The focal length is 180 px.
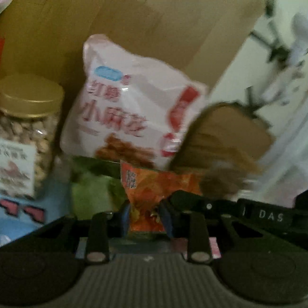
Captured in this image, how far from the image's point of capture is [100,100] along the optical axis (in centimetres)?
21.6

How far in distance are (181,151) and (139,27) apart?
0.916 ft

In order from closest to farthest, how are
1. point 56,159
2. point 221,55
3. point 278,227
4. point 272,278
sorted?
point 272,278
point 278,227
point 56,159
point 221,55

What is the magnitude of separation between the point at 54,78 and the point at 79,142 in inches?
4.35

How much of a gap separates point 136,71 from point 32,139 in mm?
162

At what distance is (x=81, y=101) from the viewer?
21.5 centimetres

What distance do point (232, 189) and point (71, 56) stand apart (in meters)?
0.35

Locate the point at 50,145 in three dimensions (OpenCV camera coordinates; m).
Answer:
(-0.124, -0.012, 0.187)

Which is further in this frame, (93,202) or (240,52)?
(240,52)

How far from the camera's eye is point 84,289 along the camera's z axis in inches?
1.56

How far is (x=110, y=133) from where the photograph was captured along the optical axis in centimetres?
23.8

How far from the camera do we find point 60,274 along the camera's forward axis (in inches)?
1.73

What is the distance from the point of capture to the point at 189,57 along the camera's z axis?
0.890ft

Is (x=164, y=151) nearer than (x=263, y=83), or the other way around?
(x=164, y=151)

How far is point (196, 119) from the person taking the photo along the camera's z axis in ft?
1.23

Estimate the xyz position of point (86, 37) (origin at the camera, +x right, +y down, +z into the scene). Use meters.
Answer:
(-0.095, -0.169, 0.200)

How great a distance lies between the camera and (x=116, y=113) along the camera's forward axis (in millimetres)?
229
